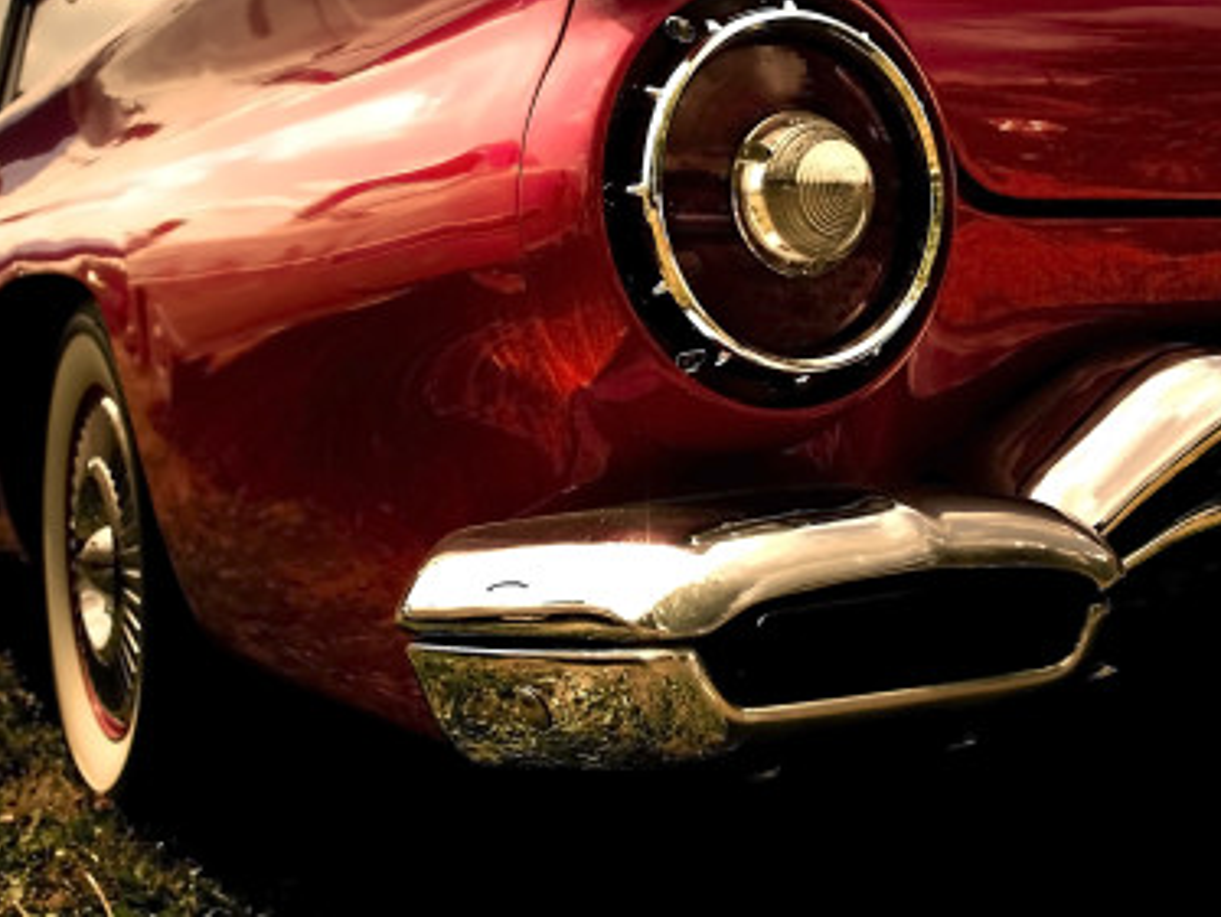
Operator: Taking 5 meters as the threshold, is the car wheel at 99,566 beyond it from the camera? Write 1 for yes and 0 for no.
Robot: 0
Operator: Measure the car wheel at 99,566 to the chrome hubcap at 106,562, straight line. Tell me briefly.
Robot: About 0.02 meters apart.
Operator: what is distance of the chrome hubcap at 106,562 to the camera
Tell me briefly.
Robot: 2.56 meters.
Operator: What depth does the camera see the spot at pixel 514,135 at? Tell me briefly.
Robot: Looks like 1.76 meters.
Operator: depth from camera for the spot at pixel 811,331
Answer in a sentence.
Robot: That's 1.74 meters.
